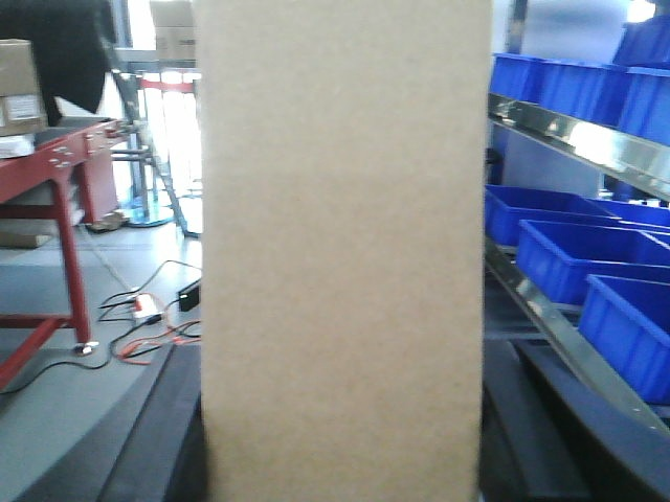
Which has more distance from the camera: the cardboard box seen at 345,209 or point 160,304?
Point 160,304.
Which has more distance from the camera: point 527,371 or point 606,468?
Point 527,371.
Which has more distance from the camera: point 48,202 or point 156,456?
Point 48,202.
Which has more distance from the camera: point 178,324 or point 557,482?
Point 178,324.
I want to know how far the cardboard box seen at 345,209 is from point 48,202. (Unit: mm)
2004 mm.
